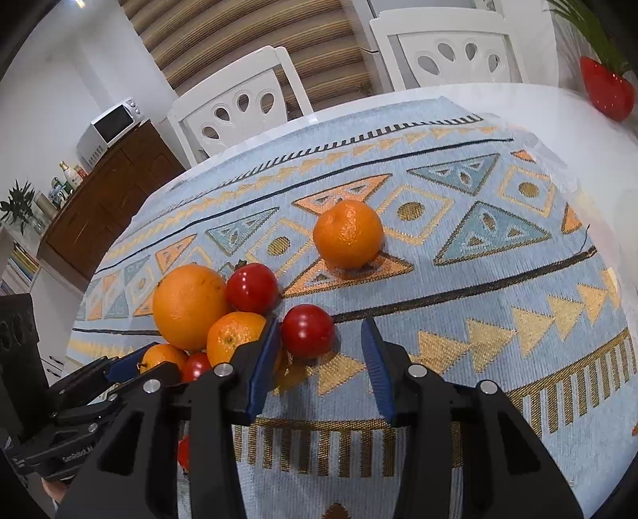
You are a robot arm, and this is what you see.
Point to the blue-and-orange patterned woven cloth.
column 498, row 280
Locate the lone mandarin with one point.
column 347, row 233
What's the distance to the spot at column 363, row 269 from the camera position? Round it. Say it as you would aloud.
Six inches
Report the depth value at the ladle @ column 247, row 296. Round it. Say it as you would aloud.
Not in frame
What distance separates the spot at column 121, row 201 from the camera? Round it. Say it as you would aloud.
Forty-two inches
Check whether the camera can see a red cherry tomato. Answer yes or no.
Yes
